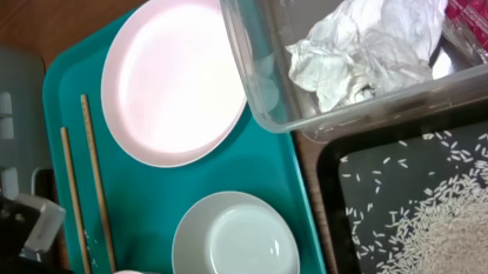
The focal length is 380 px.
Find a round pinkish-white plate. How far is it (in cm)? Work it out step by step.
Location: (172, 89)
Edge pixels: (145, 2), (190, 162)
Size in the image = √((190 − 145)² + (162 − 2)²) = 166 px
True size ≈ 18.4 cm
Distance = focal length × true size / size in the image = 380 × 18.4 / 166 = 42.1 cm
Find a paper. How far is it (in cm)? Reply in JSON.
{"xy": [352, 72], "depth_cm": 30.5}
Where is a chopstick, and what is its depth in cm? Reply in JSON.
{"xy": [86, 108], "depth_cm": 47.5}
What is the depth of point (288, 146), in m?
0.347
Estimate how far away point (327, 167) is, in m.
0.330
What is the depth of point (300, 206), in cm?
34.1
